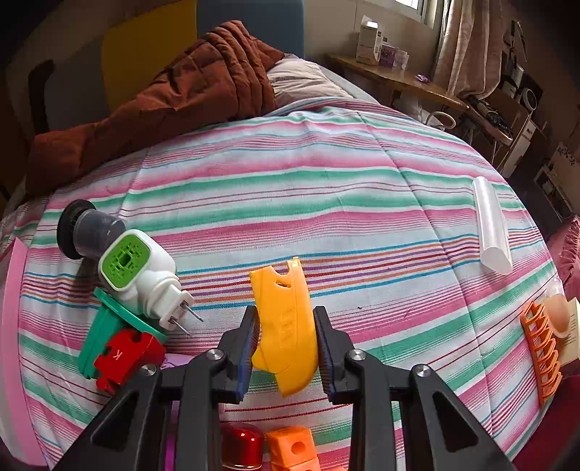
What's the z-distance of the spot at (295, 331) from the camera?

Its depth is about 9.8cm.

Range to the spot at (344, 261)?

I'd say 17.1cm.

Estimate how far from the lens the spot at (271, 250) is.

Approximately 17.4cm.

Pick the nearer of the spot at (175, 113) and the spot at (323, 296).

the spot at (323, 296)

